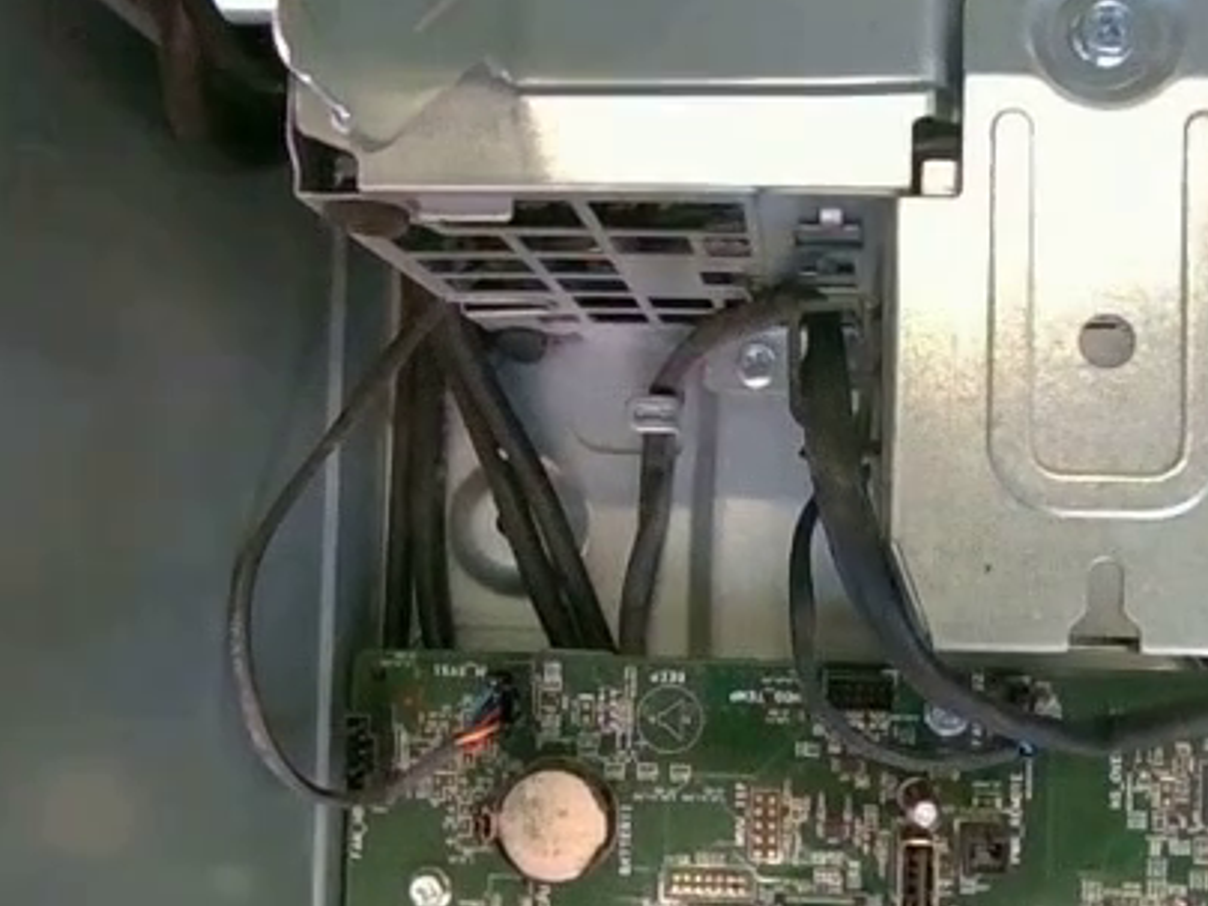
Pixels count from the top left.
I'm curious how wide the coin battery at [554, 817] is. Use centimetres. 2.1 centimetres
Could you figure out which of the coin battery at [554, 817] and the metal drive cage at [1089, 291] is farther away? the coin battery
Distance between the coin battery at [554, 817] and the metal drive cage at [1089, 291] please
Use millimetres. 133 millimetres
